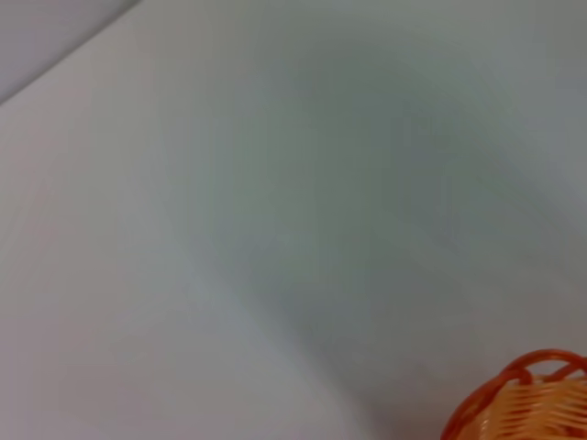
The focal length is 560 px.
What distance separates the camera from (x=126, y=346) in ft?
0.832

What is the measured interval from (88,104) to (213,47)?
7.3 centimetres

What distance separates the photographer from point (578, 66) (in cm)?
30.3

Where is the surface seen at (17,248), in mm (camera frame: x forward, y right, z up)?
(270, -129, -13)

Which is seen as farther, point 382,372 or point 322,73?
point 322,73

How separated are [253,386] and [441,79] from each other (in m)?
0.186

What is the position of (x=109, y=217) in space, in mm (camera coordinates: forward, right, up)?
(274, -87, 2)

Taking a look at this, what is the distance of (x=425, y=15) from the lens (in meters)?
0.314

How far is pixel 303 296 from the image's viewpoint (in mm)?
262

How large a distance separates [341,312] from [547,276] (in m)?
0.098

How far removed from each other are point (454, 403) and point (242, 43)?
212mm

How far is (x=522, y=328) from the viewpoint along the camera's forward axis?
0.839 feet

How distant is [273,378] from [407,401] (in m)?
0.059

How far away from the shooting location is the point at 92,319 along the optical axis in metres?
0.258

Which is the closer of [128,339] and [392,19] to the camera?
[128,339]

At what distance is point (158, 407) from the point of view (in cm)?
24.4

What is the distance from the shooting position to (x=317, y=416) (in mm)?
241

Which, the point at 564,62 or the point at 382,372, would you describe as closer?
the point at 382,372

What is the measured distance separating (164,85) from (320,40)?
0.291ft

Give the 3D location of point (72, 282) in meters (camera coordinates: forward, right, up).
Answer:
(0.264, -0.101, -0.028)

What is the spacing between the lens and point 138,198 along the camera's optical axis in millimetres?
277
